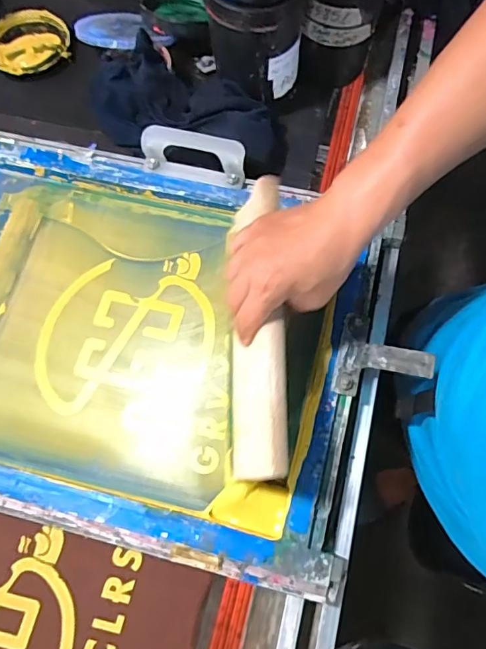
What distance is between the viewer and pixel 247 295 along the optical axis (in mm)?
397

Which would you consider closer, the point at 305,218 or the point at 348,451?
the point at 305,218

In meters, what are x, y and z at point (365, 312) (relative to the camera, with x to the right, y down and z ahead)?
(0.126, -0.013, 0.490)

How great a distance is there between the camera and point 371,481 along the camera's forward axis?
1231 mm

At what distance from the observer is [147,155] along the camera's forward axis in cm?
56.7

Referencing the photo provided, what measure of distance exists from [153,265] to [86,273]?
0.252ft

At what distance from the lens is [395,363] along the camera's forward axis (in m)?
0.457

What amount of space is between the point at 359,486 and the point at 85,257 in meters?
0.391

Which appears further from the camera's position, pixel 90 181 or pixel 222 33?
pixel 90 181

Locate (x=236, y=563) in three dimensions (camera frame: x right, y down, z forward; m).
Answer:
(-0.005, 0.211, 0.437)

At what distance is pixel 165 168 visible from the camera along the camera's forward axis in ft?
1.862

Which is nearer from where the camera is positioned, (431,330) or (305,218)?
(305,218)

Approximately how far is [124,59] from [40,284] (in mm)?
296

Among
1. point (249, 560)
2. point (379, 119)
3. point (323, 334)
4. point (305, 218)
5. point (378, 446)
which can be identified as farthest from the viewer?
point (378, 446)

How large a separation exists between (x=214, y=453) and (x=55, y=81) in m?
0.536

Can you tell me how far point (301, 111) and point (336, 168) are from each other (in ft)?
1.109

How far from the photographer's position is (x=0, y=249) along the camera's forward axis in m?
0.588

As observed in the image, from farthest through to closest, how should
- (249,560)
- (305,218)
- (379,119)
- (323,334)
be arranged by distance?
(379,119)
(323,334)
(249,560)
(305,218)

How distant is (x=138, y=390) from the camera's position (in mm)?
526

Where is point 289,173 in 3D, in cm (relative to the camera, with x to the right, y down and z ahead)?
(6.1, -19.6, 61.9)

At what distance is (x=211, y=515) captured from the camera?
1.529ft

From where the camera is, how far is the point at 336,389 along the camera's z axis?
18.42 inches

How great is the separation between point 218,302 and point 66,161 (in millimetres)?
254
